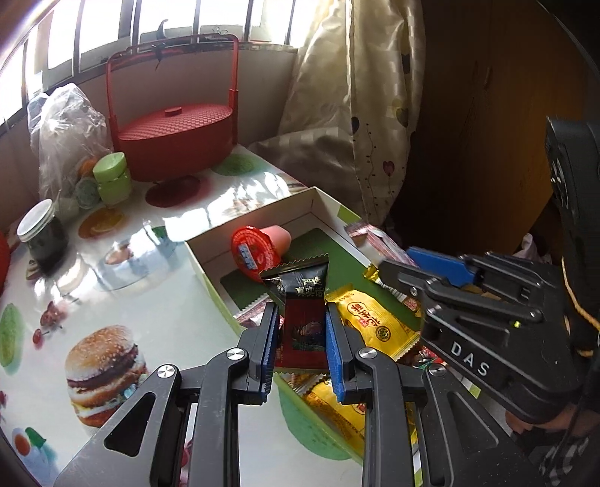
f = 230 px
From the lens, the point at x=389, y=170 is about 54.5 centimeters away.
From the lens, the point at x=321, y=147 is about 52.0 centimeters away.
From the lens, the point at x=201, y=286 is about 18.5 centimeters away.
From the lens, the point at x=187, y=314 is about 16.6 centimeters away.
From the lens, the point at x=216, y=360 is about 7.4 centimeters away.
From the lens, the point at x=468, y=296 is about 8.6 centimeters away.
